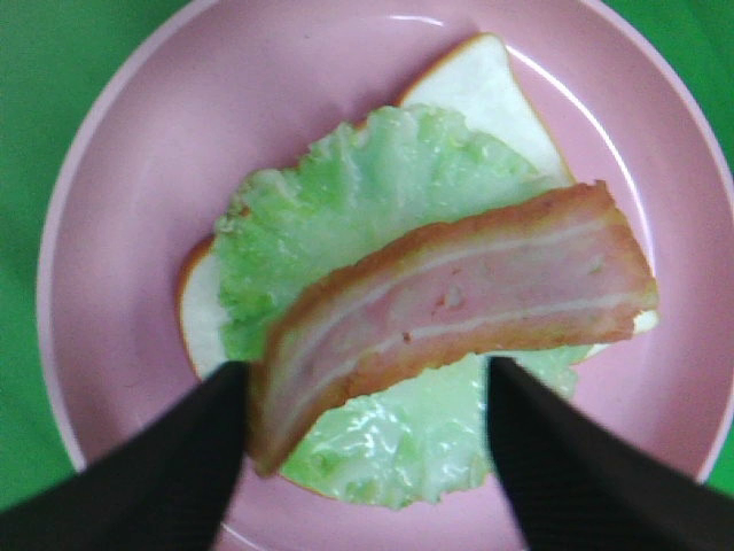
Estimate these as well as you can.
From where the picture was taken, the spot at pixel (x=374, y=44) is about 17.1cm away.
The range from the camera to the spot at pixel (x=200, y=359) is 16.1cm.
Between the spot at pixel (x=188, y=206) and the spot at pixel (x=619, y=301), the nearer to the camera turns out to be the spot at pixel (x=619, y=301).
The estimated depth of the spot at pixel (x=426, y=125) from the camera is 16.6cm.
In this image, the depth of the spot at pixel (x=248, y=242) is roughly 15.7cm.
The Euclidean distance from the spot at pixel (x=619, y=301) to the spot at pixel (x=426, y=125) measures 7.1cm.
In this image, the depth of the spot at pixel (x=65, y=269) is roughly 14.9cm.
